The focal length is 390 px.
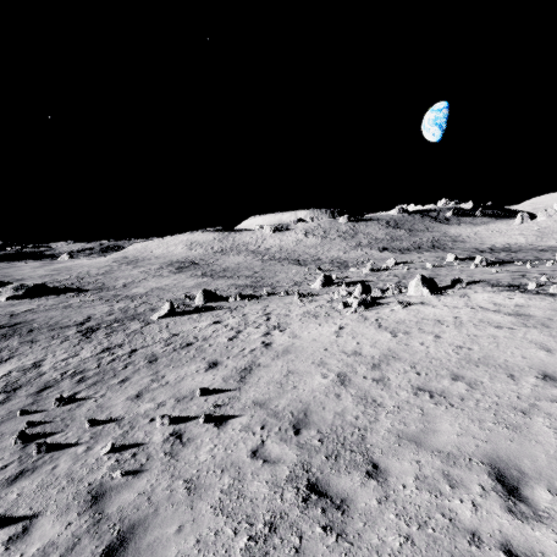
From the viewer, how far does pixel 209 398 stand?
35.4ft

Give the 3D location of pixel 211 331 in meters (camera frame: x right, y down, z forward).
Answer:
(-3.52, 2.95, 20.95)

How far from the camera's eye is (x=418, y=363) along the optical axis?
10640mm

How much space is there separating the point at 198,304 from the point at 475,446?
95.1 ft

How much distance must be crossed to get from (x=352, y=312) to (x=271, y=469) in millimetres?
12953

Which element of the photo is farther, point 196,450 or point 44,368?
point 44,368

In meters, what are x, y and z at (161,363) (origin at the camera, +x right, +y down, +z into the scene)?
(-4.66, 3.49, 15.73)

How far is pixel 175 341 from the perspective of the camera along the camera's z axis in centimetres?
1982

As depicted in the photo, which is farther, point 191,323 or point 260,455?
point 191,323

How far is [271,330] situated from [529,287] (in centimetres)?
1172

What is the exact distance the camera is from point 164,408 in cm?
1061

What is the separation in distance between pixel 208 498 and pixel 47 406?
343 inches

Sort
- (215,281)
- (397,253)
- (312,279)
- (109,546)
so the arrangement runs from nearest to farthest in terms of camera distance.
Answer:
(109,546), (312,279), (215,281), (397,253)

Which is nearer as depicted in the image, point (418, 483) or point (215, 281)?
point (418, 483)

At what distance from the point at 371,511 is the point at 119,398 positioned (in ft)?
30.3

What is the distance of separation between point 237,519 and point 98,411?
286 inches

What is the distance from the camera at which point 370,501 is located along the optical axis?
5584 mm

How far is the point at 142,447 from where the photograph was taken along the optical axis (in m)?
8.50

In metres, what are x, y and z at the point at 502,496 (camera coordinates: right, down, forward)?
(3.20, 3.12, 5.19)

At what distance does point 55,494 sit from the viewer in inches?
283

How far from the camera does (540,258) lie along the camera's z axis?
4229 cm

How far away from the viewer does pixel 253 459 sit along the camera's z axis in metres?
7.23

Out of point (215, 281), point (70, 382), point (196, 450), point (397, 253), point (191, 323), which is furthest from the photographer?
point (397, 253)
